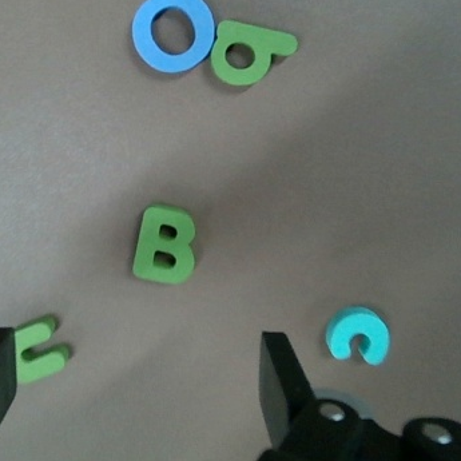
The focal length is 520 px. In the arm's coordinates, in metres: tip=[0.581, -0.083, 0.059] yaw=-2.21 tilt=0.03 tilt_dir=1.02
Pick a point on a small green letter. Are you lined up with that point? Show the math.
Small green letter: pixel (163, 259)
Where the gripper would land: (150, 298)
Error right in the picture: about 0.006 m
Error up in the picture: about 0.017 m
Picture right, in the arm's axes = (cos(yaw), sin(yaw)) = (cos(-2.21), sin(-2.21)) = (-0.597, -0.803)
Picture up, in the arm's axes = (-sin(yaw), cos(yaw)) = (0.803, -0.597)
Move = error right * picture right + error up * picture up = 0.006 * (-0.597, -0.803) + 0.017 * (0.803, -0.597) = (0.010, -0.015) m
Target = tip + move = (0.581, -0.083) + (0.010, -0.015) = (0.591, -0.098) m
Distance to move = sqrt(0.010^2 + (-0.015)^2) = 0.018 m
Lined up (within 0.02 m)? 0.018 < 0.02, so yes
